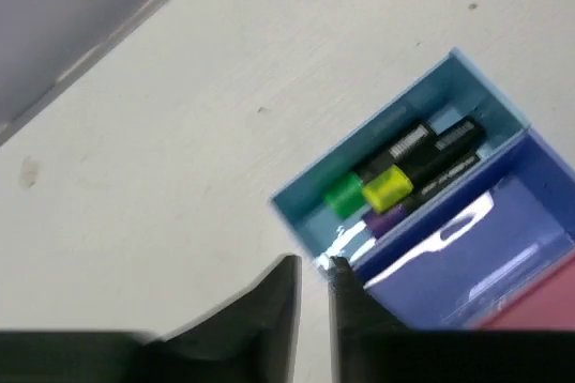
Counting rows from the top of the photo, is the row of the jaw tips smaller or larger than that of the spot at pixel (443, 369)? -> Smaller.
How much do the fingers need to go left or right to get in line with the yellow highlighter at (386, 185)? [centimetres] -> Right: 4.7 cm.
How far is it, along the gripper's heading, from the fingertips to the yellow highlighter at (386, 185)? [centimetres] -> 14.1 cm.
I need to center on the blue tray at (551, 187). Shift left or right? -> Right.
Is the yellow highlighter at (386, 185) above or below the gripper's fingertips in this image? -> Above.
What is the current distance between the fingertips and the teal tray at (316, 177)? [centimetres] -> 16.8 cm.
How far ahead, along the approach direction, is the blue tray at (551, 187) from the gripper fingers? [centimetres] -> 11.6 cm.
